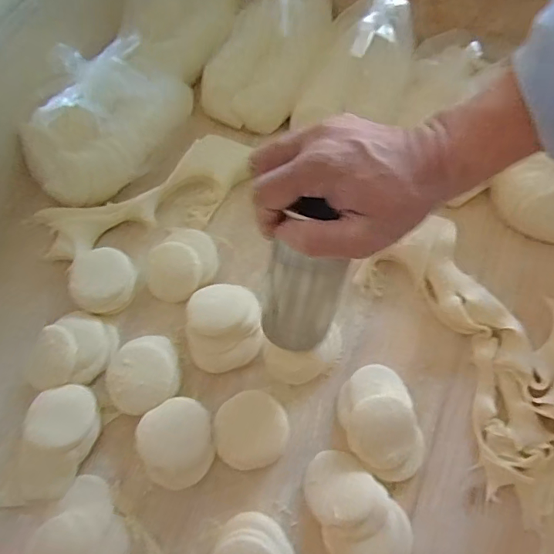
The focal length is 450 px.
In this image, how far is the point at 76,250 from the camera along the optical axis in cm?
46.7

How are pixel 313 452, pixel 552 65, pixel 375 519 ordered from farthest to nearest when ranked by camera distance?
pixel 313 452 > pixel 375 519 > pixel 552 65

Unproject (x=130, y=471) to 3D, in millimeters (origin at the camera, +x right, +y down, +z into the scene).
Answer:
(-127, 169, 395)

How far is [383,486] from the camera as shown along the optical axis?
1.271 ft

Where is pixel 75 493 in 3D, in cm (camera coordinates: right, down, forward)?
(-17.1, 18.4, 38.5)

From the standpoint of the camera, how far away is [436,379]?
0.428 meters

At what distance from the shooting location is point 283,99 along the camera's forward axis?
0.537 m

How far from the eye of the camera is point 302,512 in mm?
385

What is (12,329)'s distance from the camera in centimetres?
45.7

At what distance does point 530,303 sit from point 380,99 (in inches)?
10.84

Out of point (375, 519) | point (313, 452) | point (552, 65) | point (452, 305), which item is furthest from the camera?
point (452, 305)

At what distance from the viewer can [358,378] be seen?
1.370 feet

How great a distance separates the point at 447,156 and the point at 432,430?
265 mm

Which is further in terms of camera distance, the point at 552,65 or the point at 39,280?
the point at 39,280

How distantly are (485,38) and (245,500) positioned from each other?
558 millimetres

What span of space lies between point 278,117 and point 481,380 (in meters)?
0.366

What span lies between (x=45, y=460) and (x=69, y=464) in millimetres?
24

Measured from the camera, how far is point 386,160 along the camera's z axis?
0.808 ft

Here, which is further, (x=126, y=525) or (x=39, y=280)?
(x=39, y=280)

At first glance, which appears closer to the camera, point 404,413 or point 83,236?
point 404,413

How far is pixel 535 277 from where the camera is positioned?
471mm

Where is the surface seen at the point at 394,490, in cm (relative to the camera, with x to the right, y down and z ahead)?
(10.1, 18.4, 39.1)

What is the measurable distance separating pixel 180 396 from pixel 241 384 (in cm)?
5.7
